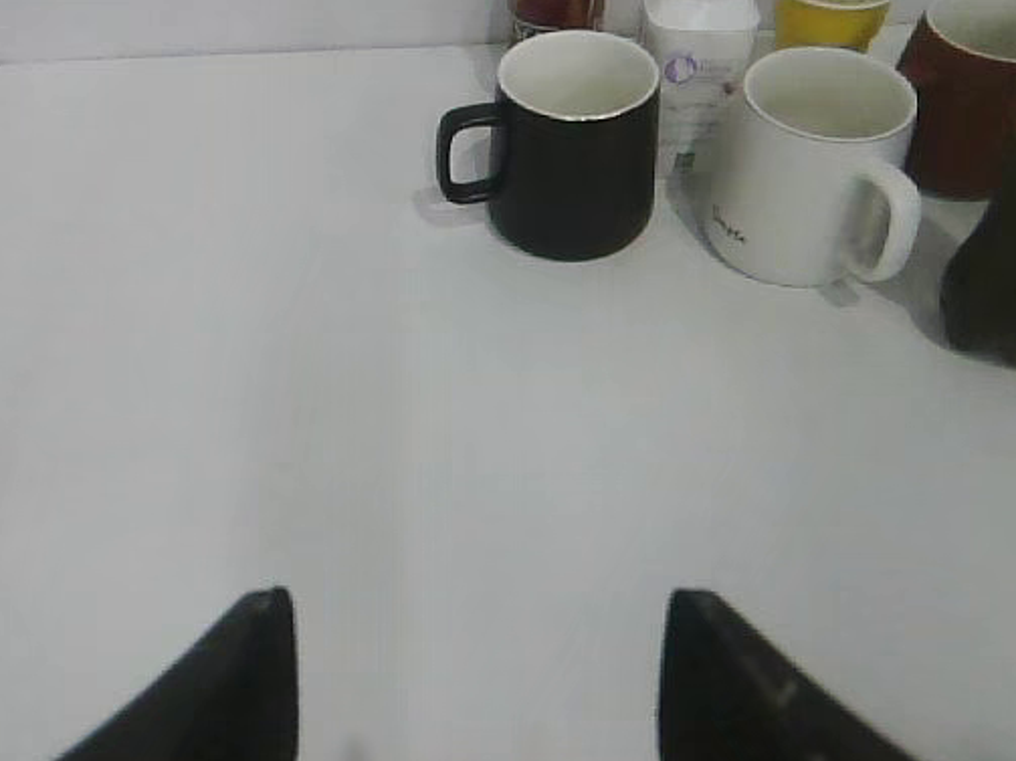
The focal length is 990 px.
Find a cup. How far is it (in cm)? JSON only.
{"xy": [576, 196], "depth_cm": 46.8}
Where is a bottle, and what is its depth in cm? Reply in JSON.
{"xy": [697, 11], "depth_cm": 51.0}
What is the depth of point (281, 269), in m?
0.52
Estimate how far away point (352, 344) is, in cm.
48.1
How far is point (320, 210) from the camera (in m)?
0.55
